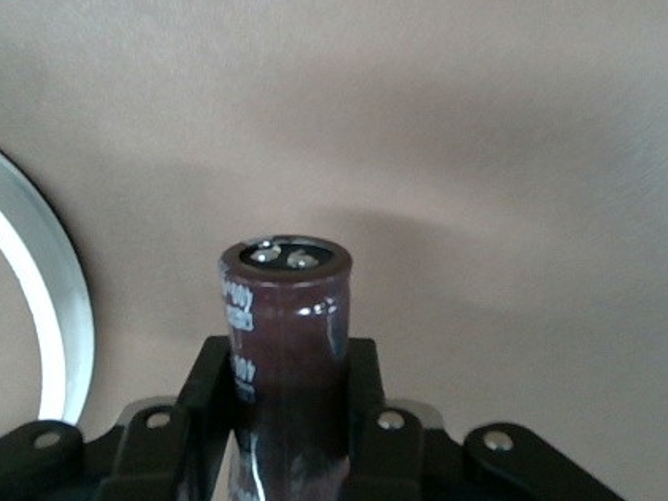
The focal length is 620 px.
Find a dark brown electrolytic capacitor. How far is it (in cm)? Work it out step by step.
Pixel: (284, 328)
Endpoints: (235, 383), (346, 383)
Span in the image = 346 - 235 = 111 px
Real span ≈ 2.4 cm
Depth = focal length × real span / span in the image = 620 × 2.4 / 111 = 13.4 cm
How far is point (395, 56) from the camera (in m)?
0.195
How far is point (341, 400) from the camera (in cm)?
13.7
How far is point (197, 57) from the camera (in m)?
0.199
